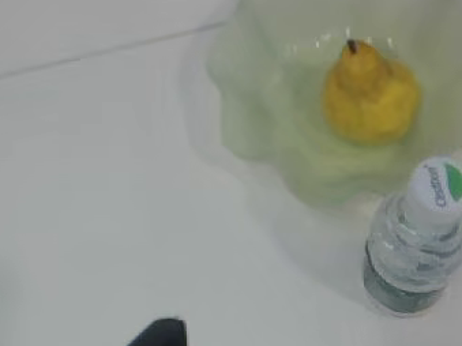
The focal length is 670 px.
Prompt: To move the yellow pear away from the middle of the image, do I slide it right or left?
Response: right

Prompt: For a narrow frame that holds only half the photo, left or right, which half should go in so the yellow pear is excluded?
Response: left

Prompt: Which should you avoid if you want the larger object, the pale green plate near (280, 44) or the yellow pear?
Response: the yellow pear

Prompt: Would a sleeve tailored to the yellow pear be too loose on the pale green plate near (280, 44)?
Response: no

Prompt: Suppose the bottle near (419, 241) gets bumped leftward in the photo. Does that move it toward the centre?
Response: yes

